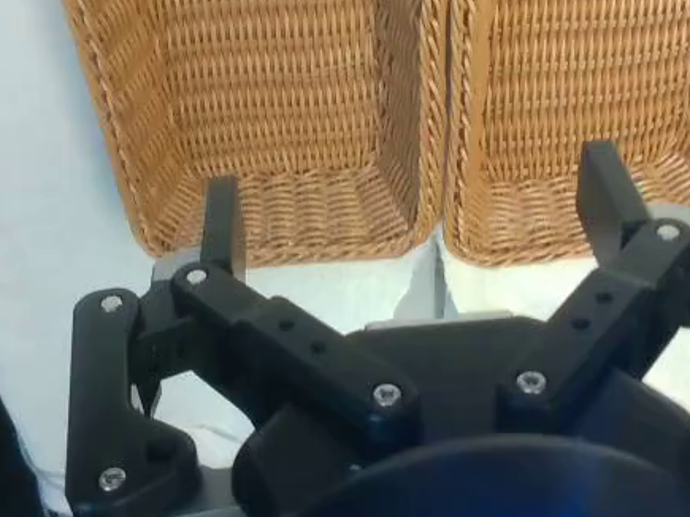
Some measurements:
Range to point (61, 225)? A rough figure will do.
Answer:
695 mm.
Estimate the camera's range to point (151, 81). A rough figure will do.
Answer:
587 mm.
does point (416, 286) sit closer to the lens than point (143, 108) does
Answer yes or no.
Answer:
No.
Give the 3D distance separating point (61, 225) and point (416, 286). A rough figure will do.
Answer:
268 mm.
